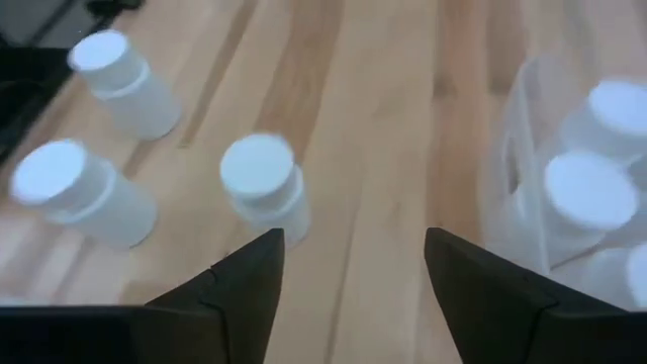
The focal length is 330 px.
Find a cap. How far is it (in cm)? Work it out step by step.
Position in the image: (108, 64)
Edges: (86, 37), (126, 85)
Apparent size = sqrt((126 - 86)^2 + (85 - 37)^2) = 62 px
Actual size ≈ 3.8 cm
Distance from the camera = focal length * actual size / apparent size = 330 * 3.8 / 62 = 20.2 cm
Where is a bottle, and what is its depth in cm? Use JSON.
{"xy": [261, 175], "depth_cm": 15.4}
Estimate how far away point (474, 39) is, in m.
0.287
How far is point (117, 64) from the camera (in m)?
0.202
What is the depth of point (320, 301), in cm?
19.2
